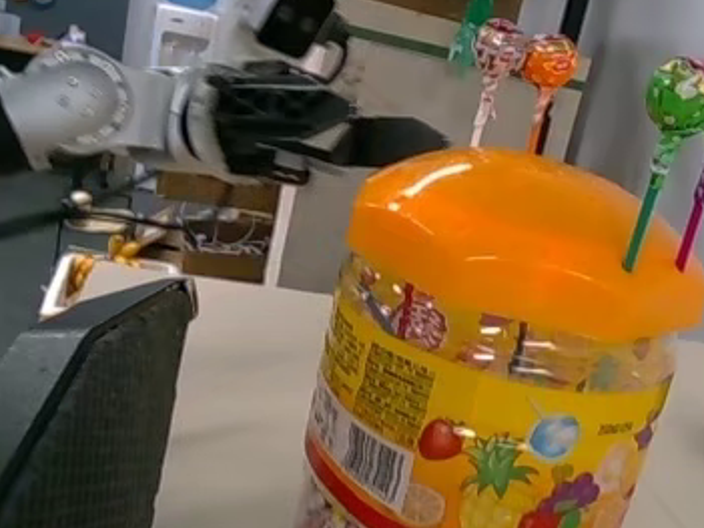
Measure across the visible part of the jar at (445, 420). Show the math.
Real size ≈ 13.8 cm
Edge pixels: (319, 373), (633, 491)
Apparent size = √((633 - 319)² + (491 - 373)²) = 335 px
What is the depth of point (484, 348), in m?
0.283
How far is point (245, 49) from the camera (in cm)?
42.4
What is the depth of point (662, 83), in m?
0.275
